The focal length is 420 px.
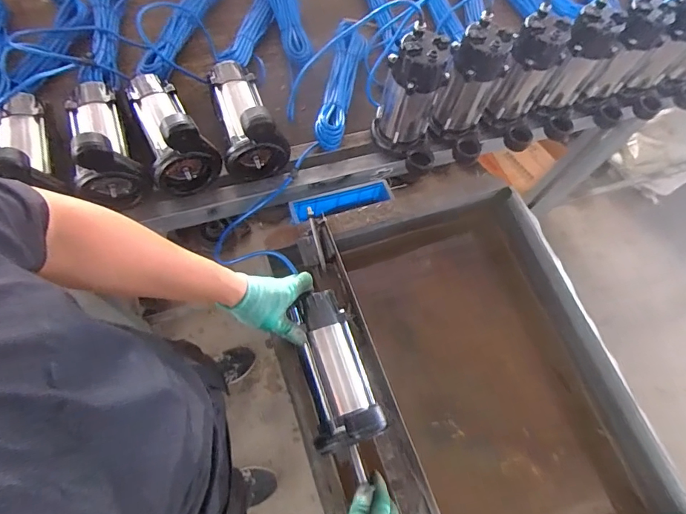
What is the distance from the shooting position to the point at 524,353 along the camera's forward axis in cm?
91.2

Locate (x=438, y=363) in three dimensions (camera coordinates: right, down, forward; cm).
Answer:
(21.0, 23.5, 93.1)

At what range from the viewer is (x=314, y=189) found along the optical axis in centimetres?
88.2

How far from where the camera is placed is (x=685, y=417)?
1588mm

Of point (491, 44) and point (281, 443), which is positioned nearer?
point (491, 44)

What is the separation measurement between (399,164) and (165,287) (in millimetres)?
575

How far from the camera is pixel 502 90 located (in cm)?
89.6

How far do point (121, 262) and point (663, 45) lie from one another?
3.718ft

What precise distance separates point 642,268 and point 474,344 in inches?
54.57

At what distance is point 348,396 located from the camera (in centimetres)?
62.5

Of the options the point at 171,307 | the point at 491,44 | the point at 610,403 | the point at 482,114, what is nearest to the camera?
the point at 491,44

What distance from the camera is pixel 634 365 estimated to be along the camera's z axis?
170.6cm

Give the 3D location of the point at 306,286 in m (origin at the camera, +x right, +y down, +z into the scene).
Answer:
(-0.056, 0.046, 0.662)

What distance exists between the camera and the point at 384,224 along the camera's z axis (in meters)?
0.88

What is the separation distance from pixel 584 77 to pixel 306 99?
0.61 metres

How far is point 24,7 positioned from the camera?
92.8cm

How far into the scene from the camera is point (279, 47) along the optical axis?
995mm

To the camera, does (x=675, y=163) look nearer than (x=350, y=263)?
No

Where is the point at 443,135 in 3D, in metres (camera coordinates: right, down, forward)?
(0.215, -0.260, 0.903)

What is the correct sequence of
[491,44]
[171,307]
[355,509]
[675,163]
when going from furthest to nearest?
[675,163]
[171,307]
[491,44]
[355,509]

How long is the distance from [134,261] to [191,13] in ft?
2.40

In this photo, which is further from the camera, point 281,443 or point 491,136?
point 281,443

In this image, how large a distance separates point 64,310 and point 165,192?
0.53 meters
